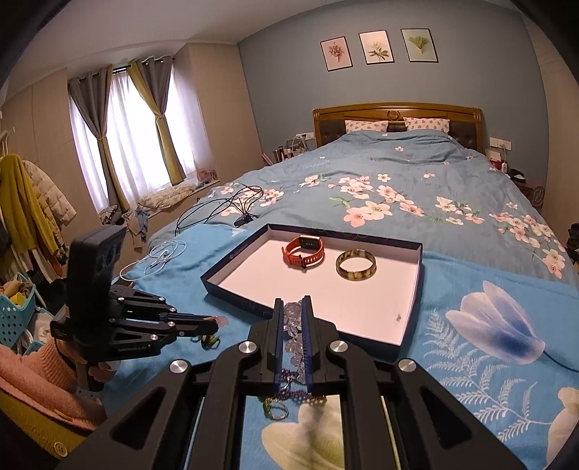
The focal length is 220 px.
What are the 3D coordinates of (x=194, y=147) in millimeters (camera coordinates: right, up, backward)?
(-1218, 1300, -2395)

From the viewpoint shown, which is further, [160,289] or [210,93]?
[210,93]

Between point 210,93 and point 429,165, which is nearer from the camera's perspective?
point 429,165

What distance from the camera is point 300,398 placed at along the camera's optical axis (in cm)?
17.9

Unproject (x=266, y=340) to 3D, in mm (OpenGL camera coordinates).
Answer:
(-10, -36, -84)

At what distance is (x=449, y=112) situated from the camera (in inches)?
51.72

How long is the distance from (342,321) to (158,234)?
3.606ft

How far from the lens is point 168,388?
0.163 ft

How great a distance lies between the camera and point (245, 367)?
0.226 ft

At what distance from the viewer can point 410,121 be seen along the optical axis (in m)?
1.531

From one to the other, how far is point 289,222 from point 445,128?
1.779 m

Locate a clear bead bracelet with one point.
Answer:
[292,325]

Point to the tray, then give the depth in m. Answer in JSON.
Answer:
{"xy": [371, 307], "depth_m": 0.258}

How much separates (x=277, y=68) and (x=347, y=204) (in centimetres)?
254.0

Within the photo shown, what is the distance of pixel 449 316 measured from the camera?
209 millimetres

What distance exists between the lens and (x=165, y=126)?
198.8cm

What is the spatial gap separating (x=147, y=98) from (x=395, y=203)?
2700 mm

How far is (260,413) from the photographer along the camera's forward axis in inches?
6.70

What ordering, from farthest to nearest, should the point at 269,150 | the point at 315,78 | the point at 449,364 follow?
the point at 269,150 → the point at 315,78 → the point at 449,364
